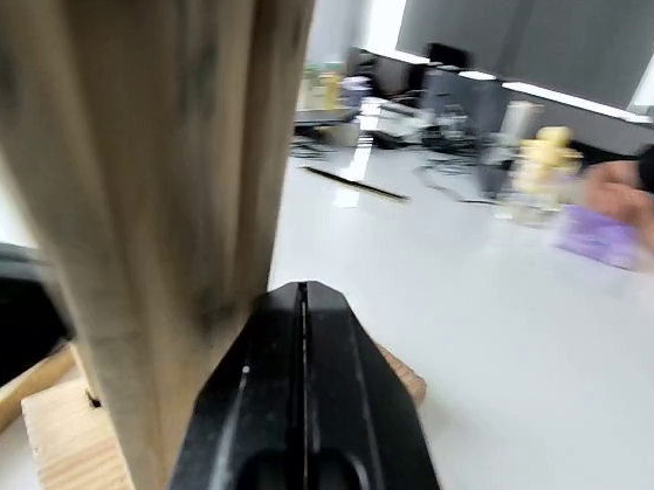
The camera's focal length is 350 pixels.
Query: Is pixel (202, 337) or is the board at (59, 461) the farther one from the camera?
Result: The board at (59, 461) is further away.
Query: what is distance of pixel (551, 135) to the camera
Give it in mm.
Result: 692 mm or so.
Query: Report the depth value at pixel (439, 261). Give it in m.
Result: It's 0.527 m away.
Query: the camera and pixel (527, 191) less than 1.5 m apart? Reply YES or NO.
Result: YES
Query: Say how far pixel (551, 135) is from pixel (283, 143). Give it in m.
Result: Estimated: 0.766 m.
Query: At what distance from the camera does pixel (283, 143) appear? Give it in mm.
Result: The camera is 79 mm from pixel (283, 143).
